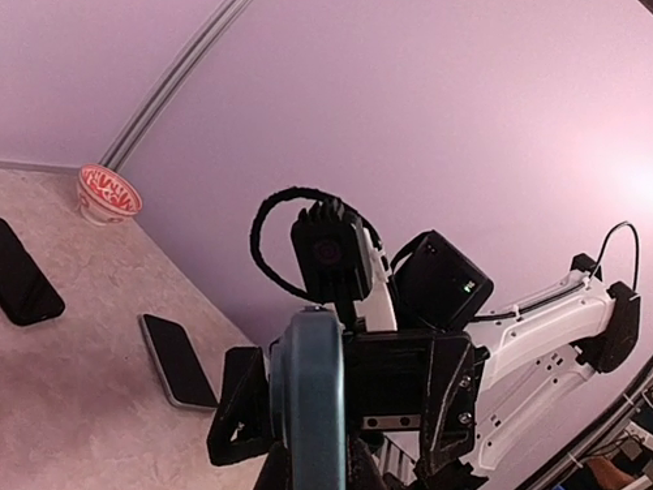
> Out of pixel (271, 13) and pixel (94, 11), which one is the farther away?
pixel (271, 13)
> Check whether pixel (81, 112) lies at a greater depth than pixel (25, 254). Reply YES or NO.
YES
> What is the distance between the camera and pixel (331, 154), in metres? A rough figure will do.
approximately 0.77 m
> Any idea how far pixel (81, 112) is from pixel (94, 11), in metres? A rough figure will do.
approximately 0.20 m
